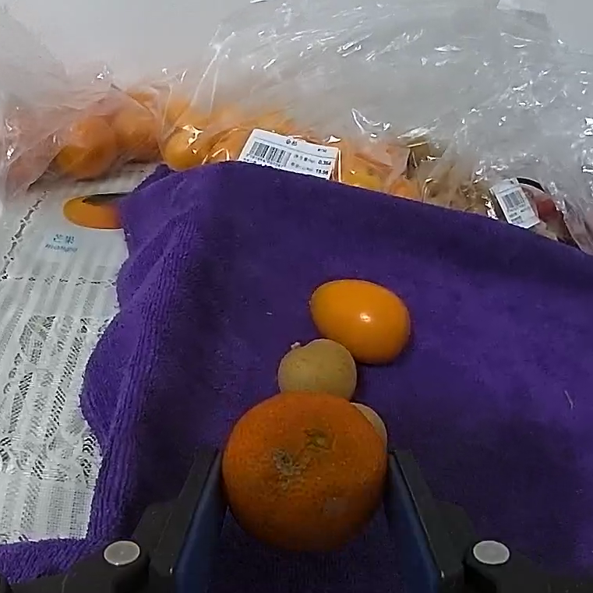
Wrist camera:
Side to side, the width of the mandarin is about 0.039 m.
In camera coordinates, the mandarin has a depth of 0.105 m.
The depth of the purple towel is 0.260 m.
